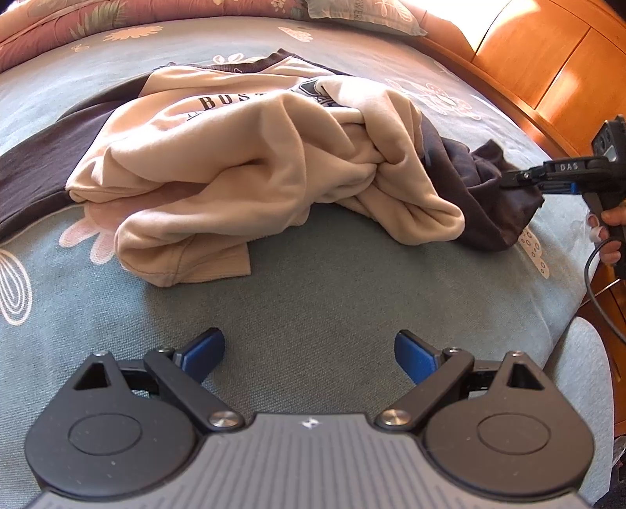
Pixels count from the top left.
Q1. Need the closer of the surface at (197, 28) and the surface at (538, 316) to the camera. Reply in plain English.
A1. I'd say the surface at (538, 316).

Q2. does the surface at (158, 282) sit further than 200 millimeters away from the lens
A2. No

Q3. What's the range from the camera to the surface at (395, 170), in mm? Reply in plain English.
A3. Its depth is about 181 millimeters.

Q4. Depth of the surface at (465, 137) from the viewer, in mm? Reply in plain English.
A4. About 387 millimeters.

